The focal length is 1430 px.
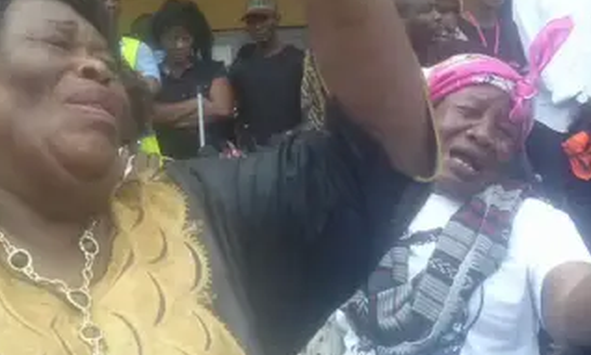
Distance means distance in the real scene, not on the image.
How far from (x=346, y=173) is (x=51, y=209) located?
1.48 ft

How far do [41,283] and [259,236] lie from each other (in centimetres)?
37

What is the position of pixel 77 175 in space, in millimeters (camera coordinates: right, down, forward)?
(-322, -2, 2086)

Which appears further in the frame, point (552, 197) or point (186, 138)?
point (186, 138)

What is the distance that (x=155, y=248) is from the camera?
2.16 metres

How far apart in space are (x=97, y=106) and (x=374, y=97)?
1.35ft

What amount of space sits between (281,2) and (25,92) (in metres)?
7.98

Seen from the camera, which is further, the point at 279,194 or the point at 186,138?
the point at 186,138

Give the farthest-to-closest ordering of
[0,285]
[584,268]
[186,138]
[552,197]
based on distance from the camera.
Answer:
1. [186,138]
2. [552,197]
3. [584,268]
4. [0,285]

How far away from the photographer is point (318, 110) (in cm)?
228

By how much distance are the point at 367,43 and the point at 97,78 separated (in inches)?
16.1

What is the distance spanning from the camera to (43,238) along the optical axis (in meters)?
2.12

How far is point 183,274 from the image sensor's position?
2.12 metres

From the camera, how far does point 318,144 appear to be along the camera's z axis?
7.29 ft

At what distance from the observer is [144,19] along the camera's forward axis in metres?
9.09

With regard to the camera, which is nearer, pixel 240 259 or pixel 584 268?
pixel 240 259

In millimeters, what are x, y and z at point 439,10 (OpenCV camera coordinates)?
(668, -778, 6677)

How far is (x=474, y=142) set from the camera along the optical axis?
329 centimetres

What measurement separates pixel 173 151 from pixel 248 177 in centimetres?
494

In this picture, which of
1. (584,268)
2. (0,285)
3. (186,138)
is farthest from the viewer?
(186,138)

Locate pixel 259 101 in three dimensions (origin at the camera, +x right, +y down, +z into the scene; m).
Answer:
(-0.18, -0.38, 7.18)

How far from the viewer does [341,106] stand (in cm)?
216

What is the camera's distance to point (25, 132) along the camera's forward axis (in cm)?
210
